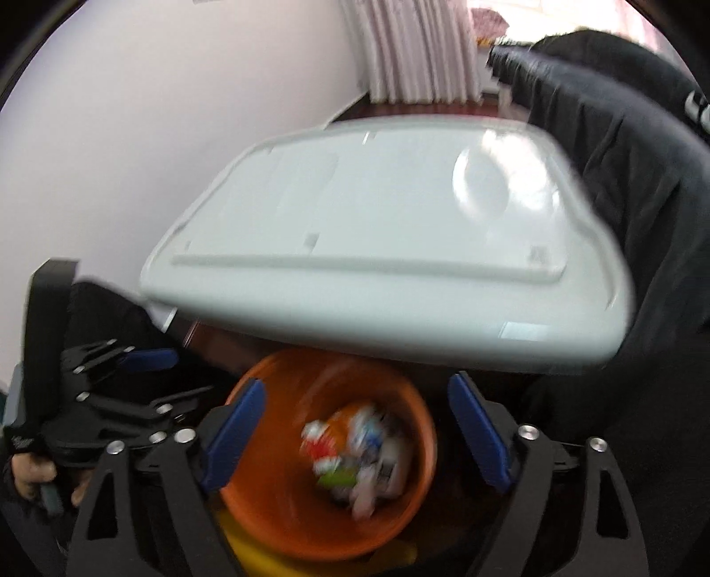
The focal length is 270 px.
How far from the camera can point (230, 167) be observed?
1.601 feet

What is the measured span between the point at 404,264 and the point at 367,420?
25.2 centimetres

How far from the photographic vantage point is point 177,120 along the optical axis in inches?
20.85

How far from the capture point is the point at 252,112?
31.12 inches

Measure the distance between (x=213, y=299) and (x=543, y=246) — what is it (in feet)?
1.103

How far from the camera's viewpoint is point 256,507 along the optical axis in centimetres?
24.2

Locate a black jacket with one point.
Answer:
(617, 55)

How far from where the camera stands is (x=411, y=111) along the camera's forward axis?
4.742 ft

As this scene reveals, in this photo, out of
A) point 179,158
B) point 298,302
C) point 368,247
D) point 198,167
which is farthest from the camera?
point 198,167

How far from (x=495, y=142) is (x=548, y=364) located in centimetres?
35.9

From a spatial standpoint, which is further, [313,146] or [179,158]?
[179,158]

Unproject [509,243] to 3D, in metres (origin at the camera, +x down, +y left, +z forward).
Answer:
(-0.060, -0.140, 0.220)

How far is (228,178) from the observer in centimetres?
46.4

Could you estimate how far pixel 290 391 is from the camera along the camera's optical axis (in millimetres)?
362

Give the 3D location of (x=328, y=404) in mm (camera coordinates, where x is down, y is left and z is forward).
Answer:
(164, 50, 443)

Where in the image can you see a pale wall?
[133,133]

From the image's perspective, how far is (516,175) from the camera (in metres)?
0.278

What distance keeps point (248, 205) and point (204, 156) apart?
55.7 centimetres

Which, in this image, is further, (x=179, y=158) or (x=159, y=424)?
(x=179, y=158)
